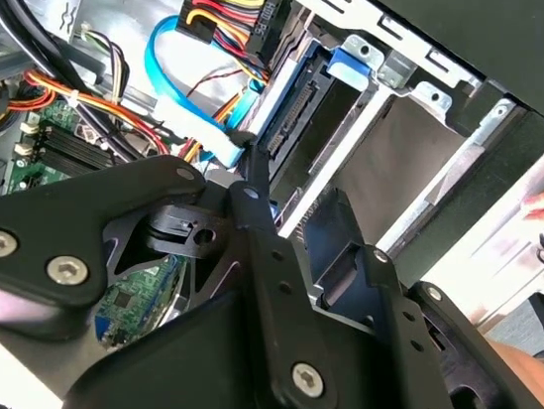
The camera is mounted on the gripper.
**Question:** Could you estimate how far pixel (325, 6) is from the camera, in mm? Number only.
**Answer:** 136

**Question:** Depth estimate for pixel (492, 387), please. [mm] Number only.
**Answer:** 96

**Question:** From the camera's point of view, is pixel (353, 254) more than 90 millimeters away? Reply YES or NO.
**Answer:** YES

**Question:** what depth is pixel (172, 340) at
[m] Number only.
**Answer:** 0.067

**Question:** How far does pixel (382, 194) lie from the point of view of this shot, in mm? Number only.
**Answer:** 253

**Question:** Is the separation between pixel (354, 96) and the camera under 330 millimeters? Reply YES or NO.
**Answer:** YES

